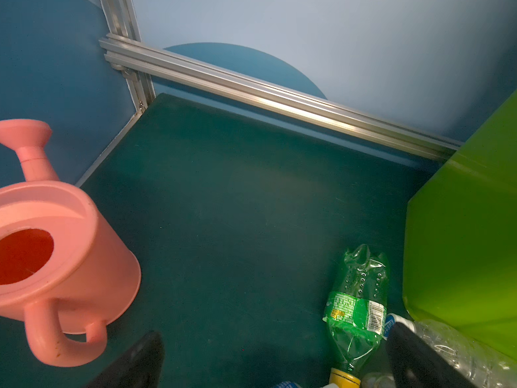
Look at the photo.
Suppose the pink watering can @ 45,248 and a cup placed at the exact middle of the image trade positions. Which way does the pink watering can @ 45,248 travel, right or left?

right

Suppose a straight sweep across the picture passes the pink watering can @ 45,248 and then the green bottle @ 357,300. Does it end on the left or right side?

right

